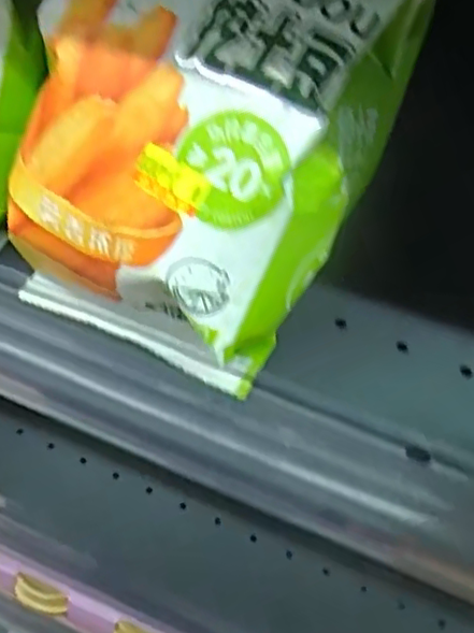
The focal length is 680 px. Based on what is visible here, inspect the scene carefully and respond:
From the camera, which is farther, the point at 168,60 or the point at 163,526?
the point at 163,526

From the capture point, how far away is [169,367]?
250 mm

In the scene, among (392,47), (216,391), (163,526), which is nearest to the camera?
(392,47)

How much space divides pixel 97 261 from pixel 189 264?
33 millimetres

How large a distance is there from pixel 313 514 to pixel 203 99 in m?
0.159

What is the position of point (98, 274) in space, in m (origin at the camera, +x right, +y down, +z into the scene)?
(-0.044, -0.013, 0.214)

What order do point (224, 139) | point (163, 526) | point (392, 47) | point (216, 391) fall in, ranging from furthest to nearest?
1. point (163, 526)
2. point (216, 391)
3. point (392, 47)
4. point (224, 139)

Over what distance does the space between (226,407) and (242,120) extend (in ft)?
0.366

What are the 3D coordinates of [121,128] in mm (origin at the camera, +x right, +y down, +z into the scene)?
(-32, -52, 186)

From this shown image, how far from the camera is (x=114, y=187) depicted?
19.0cm

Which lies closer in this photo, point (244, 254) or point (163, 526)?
point (244, 254)

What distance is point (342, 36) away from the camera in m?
0.178

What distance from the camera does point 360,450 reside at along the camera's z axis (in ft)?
0.814

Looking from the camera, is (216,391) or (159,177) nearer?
(159,177)

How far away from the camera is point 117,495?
18.36 inches

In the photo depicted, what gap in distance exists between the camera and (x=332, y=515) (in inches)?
10.23

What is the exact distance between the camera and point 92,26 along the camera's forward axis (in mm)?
184

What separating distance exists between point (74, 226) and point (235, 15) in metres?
0.077

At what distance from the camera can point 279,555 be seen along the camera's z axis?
0.459 m

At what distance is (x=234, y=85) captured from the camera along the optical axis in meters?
0.177

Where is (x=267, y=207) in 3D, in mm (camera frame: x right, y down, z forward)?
(8, -29, 182)

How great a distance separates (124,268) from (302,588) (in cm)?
32.3

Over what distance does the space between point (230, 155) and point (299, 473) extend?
0.125 meters
